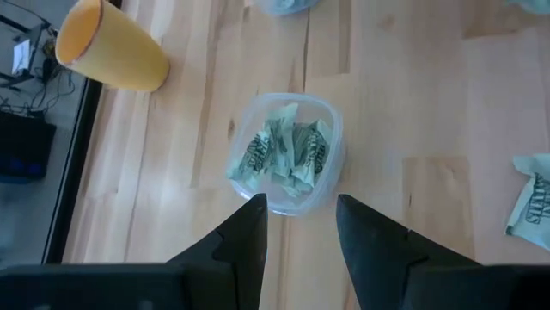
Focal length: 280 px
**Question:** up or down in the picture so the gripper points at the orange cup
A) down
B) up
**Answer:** B) up

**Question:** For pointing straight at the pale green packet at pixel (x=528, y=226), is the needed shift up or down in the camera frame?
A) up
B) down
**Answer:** B) down

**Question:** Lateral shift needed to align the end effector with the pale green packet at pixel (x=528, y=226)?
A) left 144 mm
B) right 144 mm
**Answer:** B) right 144 mm

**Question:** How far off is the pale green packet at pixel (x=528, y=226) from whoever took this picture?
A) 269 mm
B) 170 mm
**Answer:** B) 170 mm

